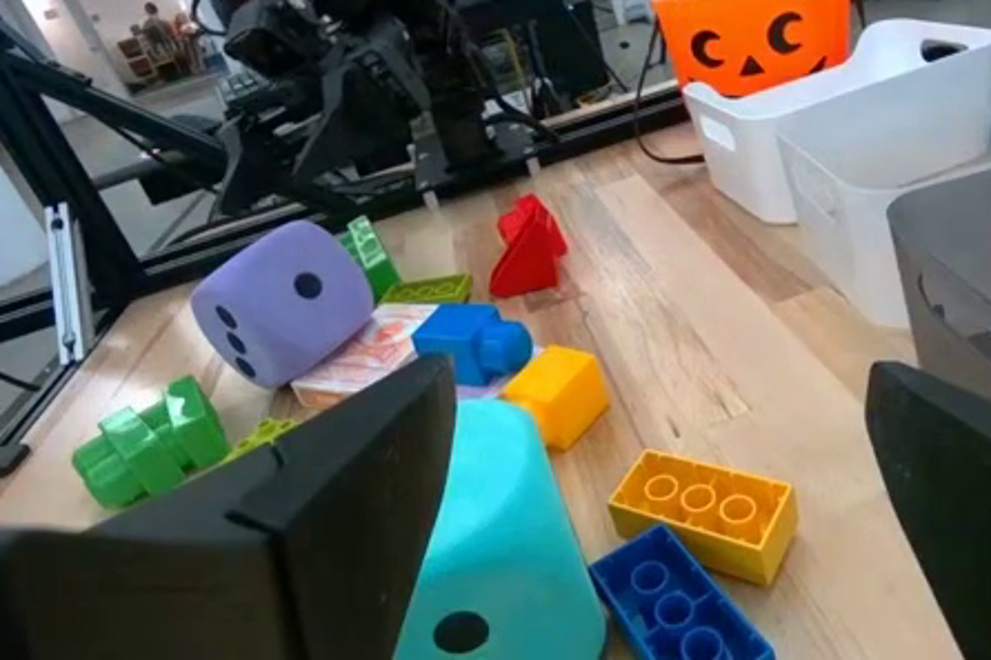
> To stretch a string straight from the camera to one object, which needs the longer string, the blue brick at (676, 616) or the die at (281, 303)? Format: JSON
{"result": "the die"}
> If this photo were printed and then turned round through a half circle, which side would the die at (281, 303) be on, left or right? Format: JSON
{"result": "right"}
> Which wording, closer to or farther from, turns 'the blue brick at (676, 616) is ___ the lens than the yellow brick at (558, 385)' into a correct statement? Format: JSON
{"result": "closer to"}
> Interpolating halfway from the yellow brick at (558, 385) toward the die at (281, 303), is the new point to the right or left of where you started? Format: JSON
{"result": "left"}
